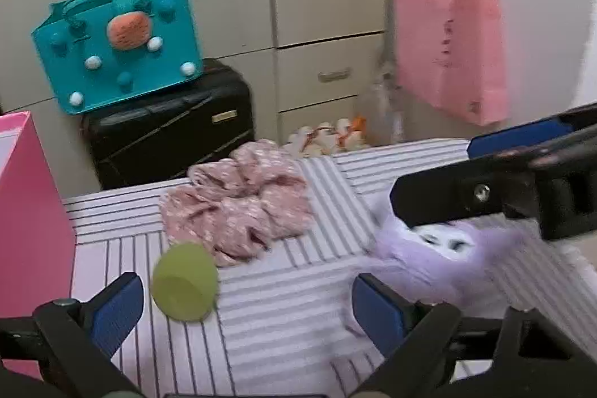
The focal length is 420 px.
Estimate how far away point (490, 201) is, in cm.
11.3
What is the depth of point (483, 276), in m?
0.224
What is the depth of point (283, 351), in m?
0.221
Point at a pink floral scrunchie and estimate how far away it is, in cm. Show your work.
Position in the image: (240, 208)
Opposite edges: (167, 238), (304, 178)
Apparent size = √((304 - 167)² + (238 - 178)²) = 150 px
Actual size ≈ 10.1 cm
Depth = focal length × actual size / apparent size = 420 × 10.1 / 150 = 28.3 cm
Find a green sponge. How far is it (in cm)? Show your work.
Position in the image: (186, 282)
Opposite edges: (184, 241), (184, 322)
Apparent size = 322 - 241 = 81 px
Actual size ≈ 4.8 cm
Depth = focal length × actual size / apparent size = 420 × 4.8 / 81 = 24.9 cm
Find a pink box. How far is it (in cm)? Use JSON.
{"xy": [24, 194], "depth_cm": 21.4}
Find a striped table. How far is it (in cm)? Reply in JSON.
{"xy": [285, 285], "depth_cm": 26.1}
